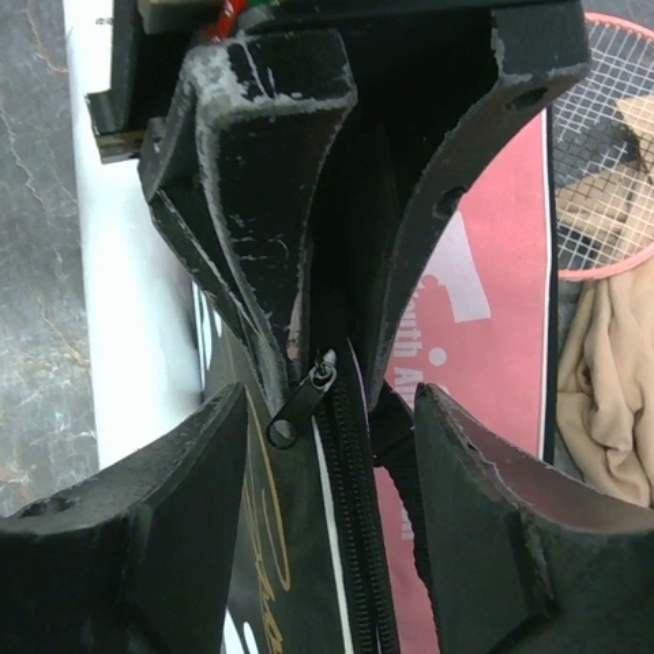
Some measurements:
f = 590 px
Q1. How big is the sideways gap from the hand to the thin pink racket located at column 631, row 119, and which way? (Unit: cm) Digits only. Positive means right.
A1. 23

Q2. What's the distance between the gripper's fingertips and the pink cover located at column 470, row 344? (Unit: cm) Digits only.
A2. 26

